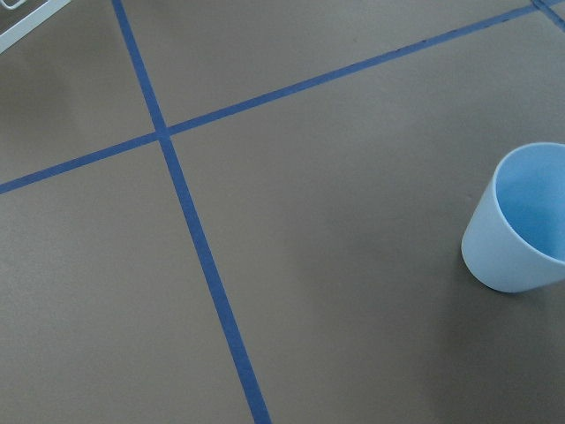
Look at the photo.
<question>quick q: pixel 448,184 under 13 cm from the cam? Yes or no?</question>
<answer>no</answer>
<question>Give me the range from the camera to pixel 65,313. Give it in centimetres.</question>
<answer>29.4 cm</answer>
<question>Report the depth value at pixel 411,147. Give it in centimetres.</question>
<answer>34.5 cm</answer>
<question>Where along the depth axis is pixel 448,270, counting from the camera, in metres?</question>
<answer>0.297 m</answer>
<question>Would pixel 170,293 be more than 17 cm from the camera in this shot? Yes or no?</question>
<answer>yes</answer>
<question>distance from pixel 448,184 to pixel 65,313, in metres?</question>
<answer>0.305 m</answer>
